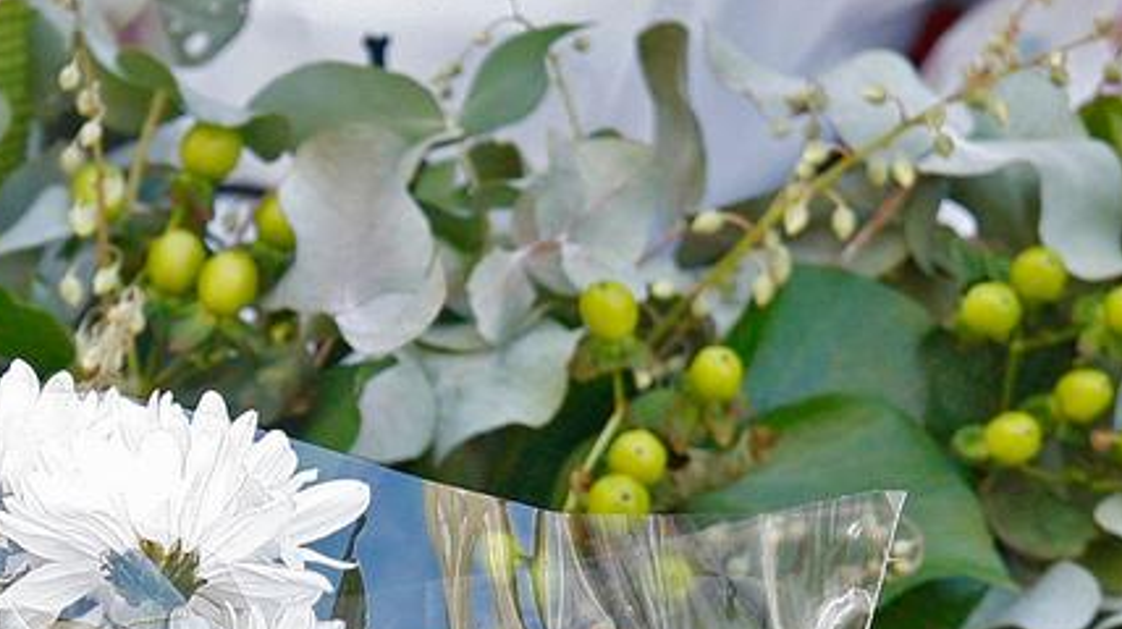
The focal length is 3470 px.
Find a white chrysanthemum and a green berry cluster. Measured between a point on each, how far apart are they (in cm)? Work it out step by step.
White chrysanthemum: pixel (169, 509), depth: about 68.0 cm
Green berry cluster: pixel (640, 444), depth: about 86.2 cm
Offset across the image: about 11.4 cm
Depth offset = 86.2 - 68.0 = 18.2 cm
Total distance = sqrt(offset across the image^2 + depth offset^2) = sqrt(11.4^2 + 18.2^2) = 21.5 cm
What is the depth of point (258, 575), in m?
0.690
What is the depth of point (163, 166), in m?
0.943
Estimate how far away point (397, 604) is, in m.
0.714
